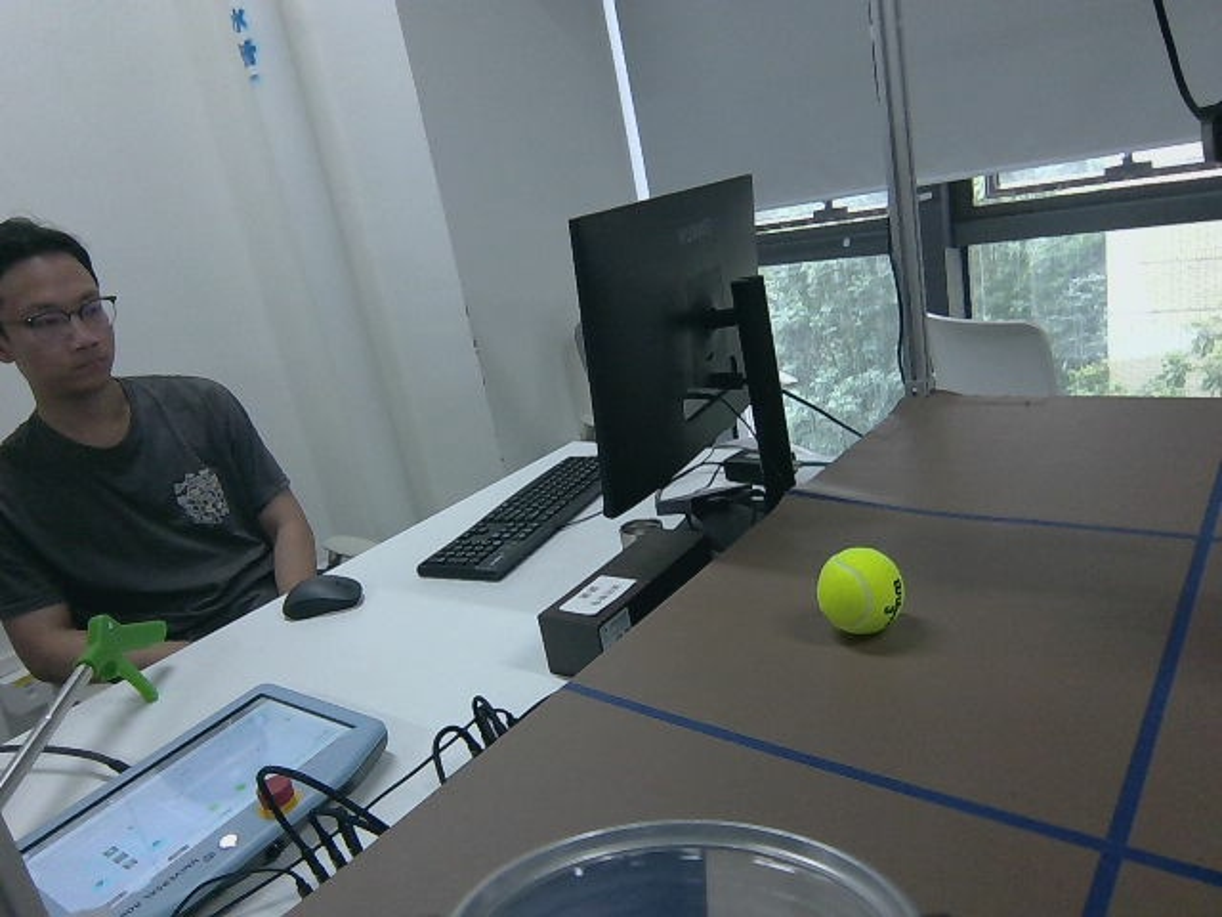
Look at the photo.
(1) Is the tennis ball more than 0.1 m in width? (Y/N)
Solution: N
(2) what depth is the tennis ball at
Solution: about 0.689 m
